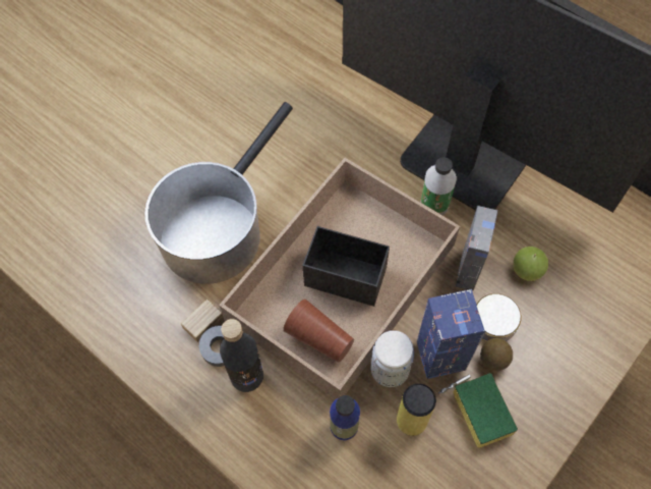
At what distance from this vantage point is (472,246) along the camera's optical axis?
1.284 meters

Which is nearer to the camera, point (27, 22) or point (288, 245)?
point (288, 245)

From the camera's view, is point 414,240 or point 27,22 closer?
point 414,240

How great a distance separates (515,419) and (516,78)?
0.578 m

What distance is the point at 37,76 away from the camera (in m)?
1.667

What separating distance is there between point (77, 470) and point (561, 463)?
4.225 ft

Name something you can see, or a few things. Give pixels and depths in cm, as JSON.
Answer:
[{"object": "block", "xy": [201, 320], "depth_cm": 137.3}, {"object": "bottle", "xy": [240, 358], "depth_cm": 120.2}, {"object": "sponge", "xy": [484, 411], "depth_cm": 128.4}]

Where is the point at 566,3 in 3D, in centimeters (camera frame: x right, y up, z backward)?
(42.4, 42.4, -134.2)

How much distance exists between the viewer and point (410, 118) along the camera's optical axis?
1606 mm

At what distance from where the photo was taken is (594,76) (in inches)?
45.85

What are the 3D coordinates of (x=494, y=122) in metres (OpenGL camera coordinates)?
(0.309, 0.222, -1.392)

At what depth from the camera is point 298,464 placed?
1.281 meters

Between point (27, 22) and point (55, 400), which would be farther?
point (55, 400)

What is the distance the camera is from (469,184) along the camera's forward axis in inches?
59.77

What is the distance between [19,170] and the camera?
1.556m

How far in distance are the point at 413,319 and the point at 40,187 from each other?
2.594 ft

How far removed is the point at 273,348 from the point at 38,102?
30.61 inches

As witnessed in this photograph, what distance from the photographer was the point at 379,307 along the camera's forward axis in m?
1.407
